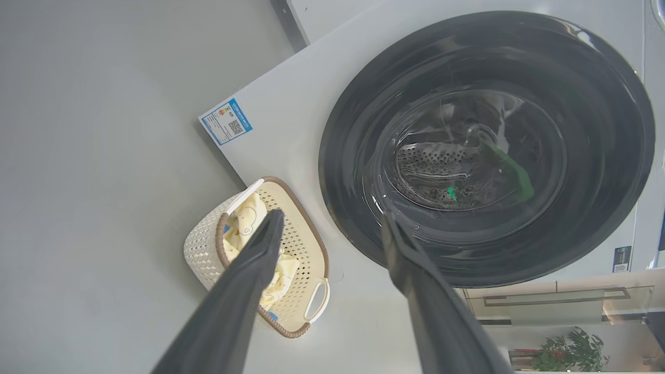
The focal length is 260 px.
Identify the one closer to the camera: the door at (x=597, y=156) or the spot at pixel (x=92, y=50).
The door at (x=597, y=156).
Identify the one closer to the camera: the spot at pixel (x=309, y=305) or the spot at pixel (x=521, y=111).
The spot at pixel (x=521, y=111).
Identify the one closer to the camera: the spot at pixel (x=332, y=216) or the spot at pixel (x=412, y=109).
The spot at pixel (x=412, y=109).
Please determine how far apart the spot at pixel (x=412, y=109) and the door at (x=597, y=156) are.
0.263 m.
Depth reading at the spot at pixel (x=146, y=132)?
0.457 m.
